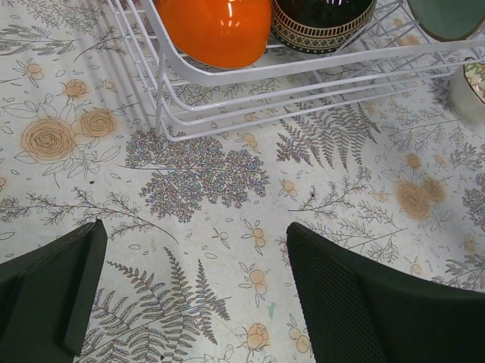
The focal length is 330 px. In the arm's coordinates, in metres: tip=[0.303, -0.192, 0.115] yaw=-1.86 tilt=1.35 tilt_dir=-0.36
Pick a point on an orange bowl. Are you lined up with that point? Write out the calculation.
Orange bowl: pixel (217, 29)
Spot straight below the gripper: (152, 271)
Offset right in the image ≈ 0.033 m
Offset up in the image ≈ 0.197 m
Image right, in the arm's axes = (cos(yaw), sin(yaw)) = (cos(-1.86), sin(-1.86)) = (-0.285, -0.958)
Image up, in the arm's axes = (-sin(yaw), cos(yaw)) = (0.958, -0.285)
Move = offset right × image right + offset up × image up = 0.033 × (-0.285, -0.958) + 0.197 × (0.958, -0.285) = (0.179, -0.088) m
Target = tip + move = (0.303, -0.192) + (0.179, -0.088) = (0.482, -0.280) m
Length of the move = √(0.179² + (-0.088)²) = 0.199 m
Lined up (within 0.02 m)? 0.199 ≥ 0.02, so no
